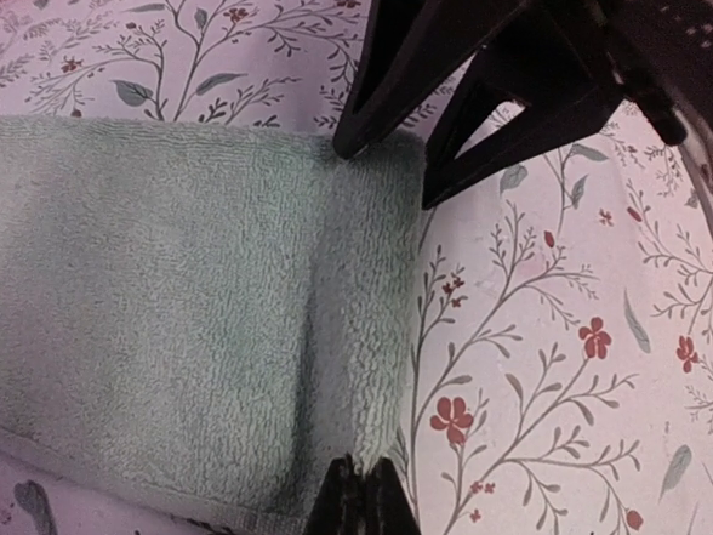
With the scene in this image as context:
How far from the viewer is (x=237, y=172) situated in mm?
147

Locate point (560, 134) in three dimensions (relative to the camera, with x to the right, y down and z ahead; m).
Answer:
(0.071, -0.046, 0.126)

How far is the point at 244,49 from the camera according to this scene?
200mm

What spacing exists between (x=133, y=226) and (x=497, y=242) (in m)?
0.142

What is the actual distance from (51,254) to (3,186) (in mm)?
52

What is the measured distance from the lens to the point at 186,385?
0.373 feet

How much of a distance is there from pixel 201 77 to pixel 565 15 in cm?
16.8

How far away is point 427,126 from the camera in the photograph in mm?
190

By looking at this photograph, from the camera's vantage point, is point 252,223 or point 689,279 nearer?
point 252,223

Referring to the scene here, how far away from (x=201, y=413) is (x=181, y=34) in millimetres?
209

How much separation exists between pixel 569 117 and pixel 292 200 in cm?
10.0

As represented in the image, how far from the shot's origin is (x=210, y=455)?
0.106m

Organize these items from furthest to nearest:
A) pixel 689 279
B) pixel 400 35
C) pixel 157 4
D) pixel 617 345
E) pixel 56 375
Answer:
pixel 157 4, pixel 689 279, pixel 617 345, pixel 400 35, pixel 56 375

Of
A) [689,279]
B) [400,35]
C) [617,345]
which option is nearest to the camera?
[400,35]

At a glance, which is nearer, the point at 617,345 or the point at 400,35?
the point at 400,35

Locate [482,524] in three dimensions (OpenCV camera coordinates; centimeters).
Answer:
(4.0, 8.3, 11.2)

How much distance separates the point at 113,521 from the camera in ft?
0.314

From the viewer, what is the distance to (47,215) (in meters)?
0.130

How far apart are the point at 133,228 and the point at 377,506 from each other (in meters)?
0.120

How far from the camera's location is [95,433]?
0.335 ft

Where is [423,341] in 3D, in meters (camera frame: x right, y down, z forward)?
(0.023, 0.025, 0.139)

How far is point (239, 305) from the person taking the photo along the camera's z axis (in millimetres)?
126

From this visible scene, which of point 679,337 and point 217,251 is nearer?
point 217,251
